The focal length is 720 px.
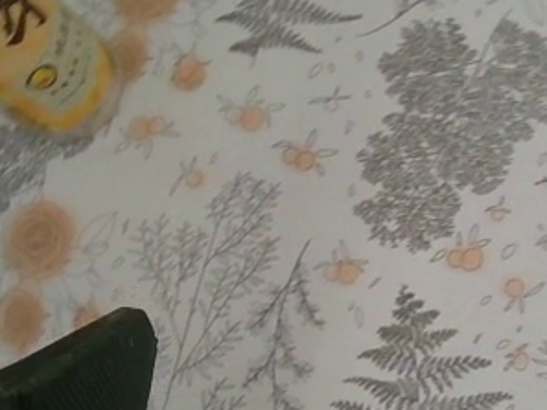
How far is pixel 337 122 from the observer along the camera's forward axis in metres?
0.367

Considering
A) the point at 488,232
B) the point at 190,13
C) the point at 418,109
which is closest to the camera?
the point at 488,232

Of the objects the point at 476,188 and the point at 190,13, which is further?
the point at 190,13

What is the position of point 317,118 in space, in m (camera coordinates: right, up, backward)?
(0.023, 0.044, -0.370)

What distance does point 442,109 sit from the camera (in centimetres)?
35.4

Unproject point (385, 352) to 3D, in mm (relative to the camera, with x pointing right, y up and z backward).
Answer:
(53, -70, -335)

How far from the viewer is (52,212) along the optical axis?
0.394m

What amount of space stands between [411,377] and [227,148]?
0.488 feet

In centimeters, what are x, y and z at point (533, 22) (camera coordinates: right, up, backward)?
(13.0, 9.2, -35.3)

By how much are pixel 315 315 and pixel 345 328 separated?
0.016m

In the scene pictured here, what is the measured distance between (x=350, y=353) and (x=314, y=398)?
2.7 cm

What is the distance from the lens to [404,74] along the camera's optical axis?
0.363 meters

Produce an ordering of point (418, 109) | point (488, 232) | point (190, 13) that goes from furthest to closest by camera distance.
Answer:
1. point (190, 13)
2. point (418, 109)
3. point (488, 232)

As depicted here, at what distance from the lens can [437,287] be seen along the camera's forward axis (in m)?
0.335

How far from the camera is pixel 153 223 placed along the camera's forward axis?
0.379m

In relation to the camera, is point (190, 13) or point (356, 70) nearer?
point (356, 70)

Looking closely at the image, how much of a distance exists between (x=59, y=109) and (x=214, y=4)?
100 mm

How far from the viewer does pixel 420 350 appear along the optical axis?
1.085 feet

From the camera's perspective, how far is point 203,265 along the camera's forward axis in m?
0.367

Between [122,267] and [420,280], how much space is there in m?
0.151

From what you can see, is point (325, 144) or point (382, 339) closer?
point (382, 339)

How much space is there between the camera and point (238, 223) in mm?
367

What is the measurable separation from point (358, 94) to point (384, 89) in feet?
0.044
